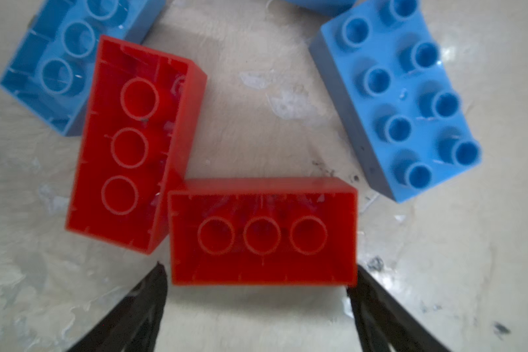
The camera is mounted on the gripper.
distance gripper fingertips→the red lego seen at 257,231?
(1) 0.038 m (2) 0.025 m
(2) 0.025 m

